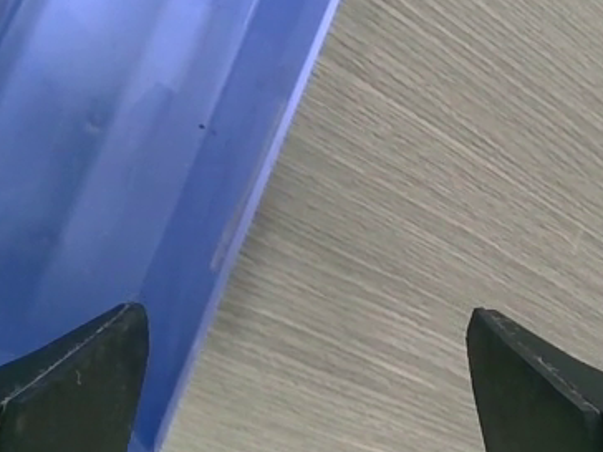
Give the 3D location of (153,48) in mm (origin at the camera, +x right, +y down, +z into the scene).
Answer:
(-49, -58, 217)

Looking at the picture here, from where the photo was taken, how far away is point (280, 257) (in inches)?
9.37

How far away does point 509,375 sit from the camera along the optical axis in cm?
11.9

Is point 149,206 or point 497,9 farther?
point 497,9

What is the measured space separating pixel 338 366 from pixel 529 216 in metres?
0.11

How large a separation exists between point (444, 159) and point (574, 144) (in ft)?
0.24

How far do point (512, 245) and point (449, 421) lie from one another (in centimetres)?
8.0

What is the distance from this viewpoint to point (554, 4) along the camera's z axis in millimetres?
291

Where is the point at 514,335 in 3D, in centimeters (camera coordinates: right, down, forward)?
(4.1, 2.1, 12.3)

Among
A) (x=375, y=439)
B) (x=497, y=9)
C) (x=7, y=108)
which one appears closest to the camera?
(x=7, y=108)

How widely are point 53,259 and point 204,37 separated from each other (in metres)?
0.09

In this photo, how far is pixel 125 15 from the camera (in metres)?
0.21

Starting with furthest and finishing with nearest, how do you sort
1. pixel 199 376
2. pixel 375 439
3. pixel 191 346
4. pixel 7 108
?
pixel 375 439
pixel 199 376
pixel 7 108
pixel 191 346

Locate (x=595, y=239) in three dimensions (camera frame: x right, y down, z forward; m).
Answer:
(0.138, 0.006, 0.300)

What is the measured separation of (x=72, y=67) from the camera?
0.21 meters

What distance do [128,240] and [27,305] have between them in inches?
1.45

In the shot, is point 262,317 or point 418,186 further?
point 418,186

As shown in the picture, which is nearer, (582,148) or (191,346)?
(191,346)

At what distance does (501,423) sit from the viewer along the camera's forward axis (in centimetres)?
12.4

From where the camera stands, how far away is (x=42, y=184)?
0.20 metres

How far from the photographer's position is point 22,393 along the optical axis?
0.303 ft

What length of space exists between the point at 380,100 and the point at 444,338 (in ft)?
0.33

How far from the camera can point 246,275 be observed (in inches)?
9.16
